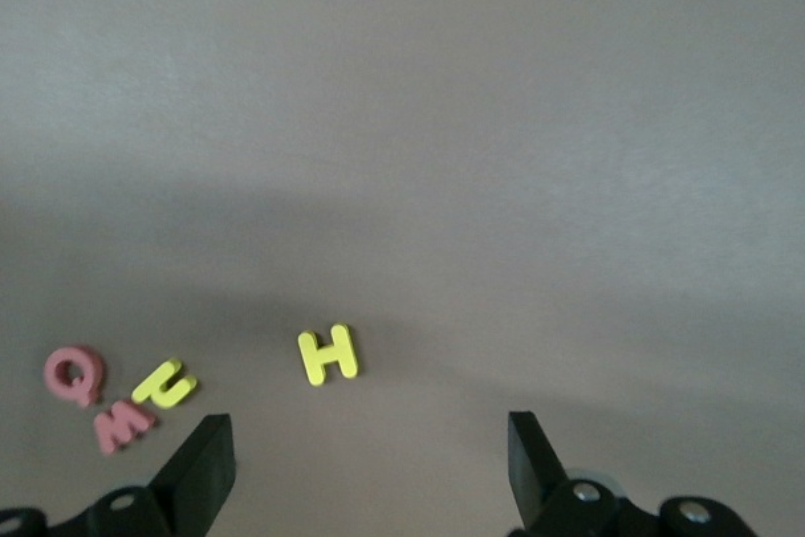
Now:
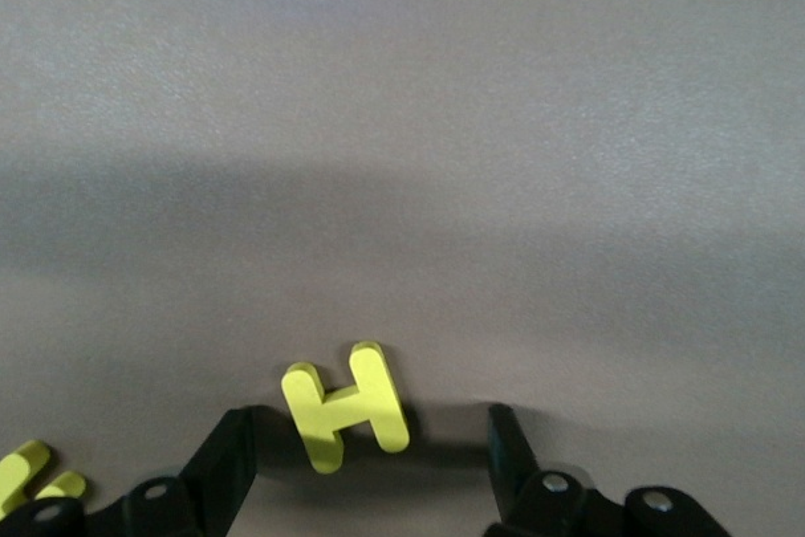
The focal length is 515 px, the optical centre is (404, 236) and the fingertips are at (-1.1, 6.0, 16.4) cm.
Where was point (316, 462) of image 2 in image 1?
[311, 378]
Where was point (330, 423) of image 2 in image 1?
[319, 360]
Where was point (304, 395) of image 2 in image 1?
[308, 345]
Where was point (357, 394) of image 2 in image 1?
[333, 347]
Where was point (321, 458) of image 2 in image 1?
[314, 376]
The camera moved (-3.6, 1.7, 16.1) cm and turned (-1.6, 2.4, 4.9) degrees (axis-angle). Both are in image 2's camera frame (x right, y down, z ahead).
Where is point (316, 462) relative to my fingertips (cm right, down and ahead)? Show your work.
In image 1: (311, 378)
Lens distortion: small
Without the rotation = (311, 378) rotated by (1.6, -2.4, -4.9) degrees = (301, 372)
Parallax in y = 372 - 462 = -90 px
Pixels from centre = 372 - 236 = 136 px
Depth = (focal length * move down - pixels from centre * move ahead) / parallax = (515 * 1.7 - 136 * 16.1) / (-90) = (875.5 - 2189.6) / (-90) = -1314.1 / (-90) = 14.6 cm
Right of the camera = (x - centre x) * depth / focal length = (316 - 404) * 14.6 / 515 = -2.5 cm
Down from the camera = (y - centre y) * depth / focal length = (462 - 236) * 14.6 / 515 = 6.4 cm
From the fingertips = (right, down, depth) - fingertips = (-2.5, 6.4, 14.6) - (-1.1, 6.0, 16.4) = (-1.4, 0.4, -1.8) cm
Is that point where the fingertips would close? yes
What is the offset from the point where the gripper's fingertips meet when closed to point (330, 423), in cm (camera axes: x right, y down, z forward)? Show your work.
In image 1: (319, 360)
Lens distortion: small
Without the rotation = (319, 360) rotated by (1.6, -2.4, -4.9) degrees = (308, 353)
Parallax in y = 353 - 423 = -70 px
Pixels from centre = 353 - 236 = 117 px
Depth = (focal length * move down - pixels from centre * move ahead) / parallax = (515 * 1.7 - 117 * 16.1) / (-70) = (875.5 - 1883.7) / (-70) = -1008.2 / (-70) = 14.4 cm
Right of the camera = (x - centre x) * depth / focal length = (330 - 404) * 14.4 / 515 = -2.1 cm
Down from the camera = (y - centre y) * depth / focal length = (423 - 236) * 14.4 / 515 = 5.2 cm
From the fingertips = (right, down, depth) - fingertips = (-2.1, 5.2, 14.4) - (-1.1, 6.0, 16.4) = (-1.0, -0.8, -2.0) cm
Is that point where the fingertips would close? maybe
